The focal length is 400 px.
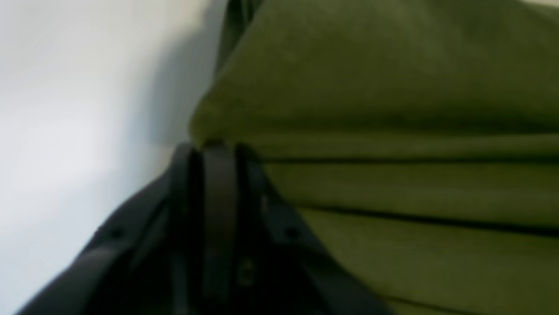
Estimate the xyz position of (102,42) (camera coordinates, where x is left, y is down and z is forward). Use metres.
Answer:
(0.057, -0.037, 0.127)

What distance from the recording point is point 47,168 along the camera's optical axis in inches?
4.61

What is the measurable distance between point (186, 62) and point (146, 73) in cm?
1.3

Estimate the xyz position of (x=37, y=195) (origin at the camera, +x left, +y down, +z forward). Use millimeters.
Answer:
(75, 11, 115)

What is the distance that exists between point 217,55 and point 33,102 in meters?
0.061

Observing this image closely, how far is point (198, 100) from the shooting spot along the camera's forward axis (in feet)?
0.410

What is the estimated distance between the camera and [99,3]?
12.9 centimetres

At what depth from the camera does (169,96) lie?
0.411 feet

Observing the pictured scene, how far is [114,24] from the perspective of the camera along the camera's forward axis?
12.8cm

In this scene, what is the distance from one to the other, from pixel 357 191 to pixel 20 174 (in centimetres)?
10.7

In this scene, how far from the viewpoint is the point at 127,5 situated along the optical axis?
13.0 centimetres

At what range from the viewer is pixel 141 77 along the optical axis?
126 millimetres

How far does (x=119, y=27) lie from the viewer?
128 mm

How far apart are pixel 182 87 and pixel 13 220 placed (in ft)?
0.222

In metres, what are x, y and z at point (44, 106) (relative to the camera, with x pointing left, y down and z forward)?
(0.075, -0.017, 0.121)

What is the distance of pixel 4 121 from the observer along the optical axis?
11.8 centimetres

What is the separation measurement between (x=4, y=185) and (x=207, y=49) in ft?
0.254
